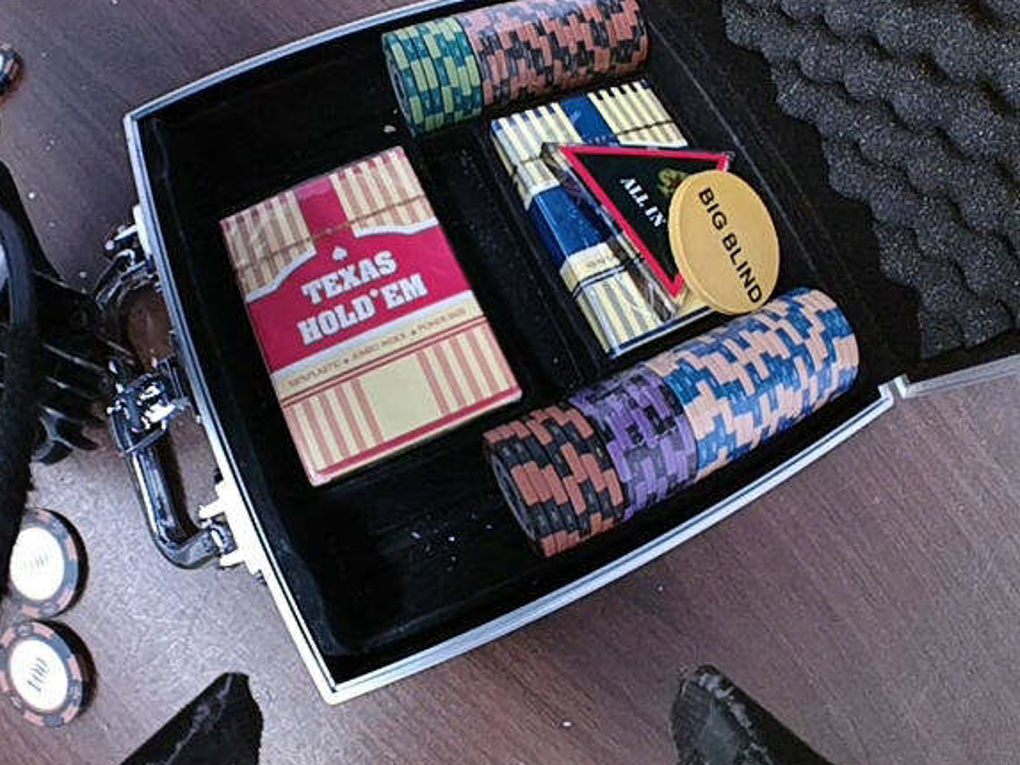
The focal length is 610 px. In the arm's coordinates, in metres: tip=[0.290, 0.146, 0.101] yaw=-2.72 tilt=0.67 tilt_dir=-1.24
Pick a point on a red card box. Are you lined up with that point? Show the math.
Red card box: at (371, 310)
Where the gripper would land, going straight down: (452, 647)
Gap right in the image ≈ -0.023 m
Gap up in the image ≈ 0.096 m
Image right, in the arm's axes = (cos(yaw), sin(yaw)) = (cos(-2.72), sin(-2.72)) = (-0.912, -0.409)
Image up, in the arm's axes = (-sin(yaw), cos(yaw)) = (0.409, -0.912)
Move = gap right × image right + gap up × image up = -0.023 × (-0.912, -0.409) + 0.096 × (0.409, -0.912) = (0.060, -0.078) m
New position = tip + move = (0.290, 0.146) + (0.060, -0.078) = (0.350, 0.068) m
Distance to move = √(0.060² + (-0.078)²) = 0.098 m
Lined up (within 0.02 m)? 0.098 ≥ 0.02, so no
